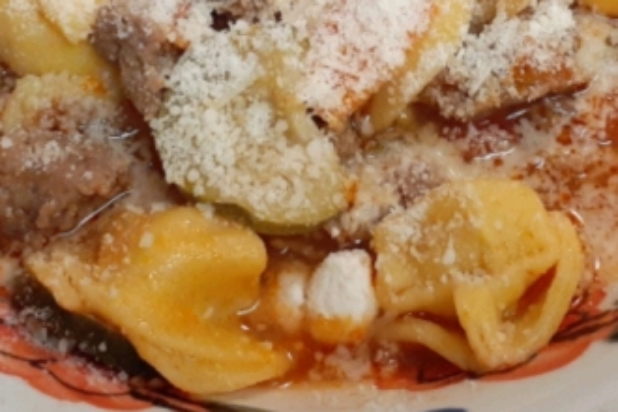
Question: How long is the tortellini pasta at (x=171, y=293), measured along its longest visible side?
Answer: The longest visible dimension of the tortellini pasta at (x=171, y=293) is 1.6 inches.

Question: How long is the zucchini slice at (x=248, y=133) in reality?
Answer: Taking its longest dimension, the zucchini slice at (x=248, y=133) measures about 1.4 inches.

